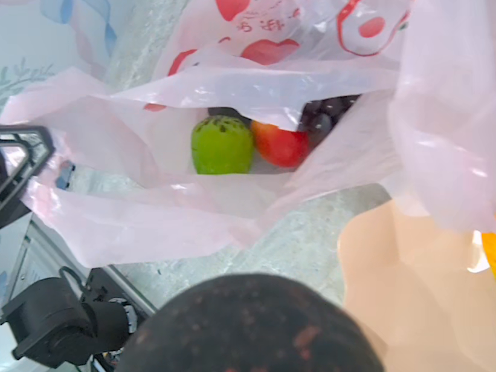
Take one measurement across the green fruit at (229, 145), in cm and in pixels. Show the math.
Physical span ≈ 6.1 cm
Opposite edges: (191, 145), (253, 145)
Span in pixels = 253 − 191 = 62 px
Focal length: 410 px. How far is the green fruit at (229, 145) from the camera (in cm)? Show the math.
Depth = focal length × physical span / span in pixels = 410 × 6.1 / 62 = 40.3 cm
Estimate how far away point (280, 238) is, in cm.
43.9
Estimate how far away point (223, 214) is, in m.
0.28
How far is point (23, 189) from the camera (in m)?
0.24
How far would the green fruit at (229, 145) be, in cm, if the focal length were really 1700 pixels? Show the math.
Depth = focal length × physical span / span in pixels = 1700 × 6.1 / 62 = 167.3 cm
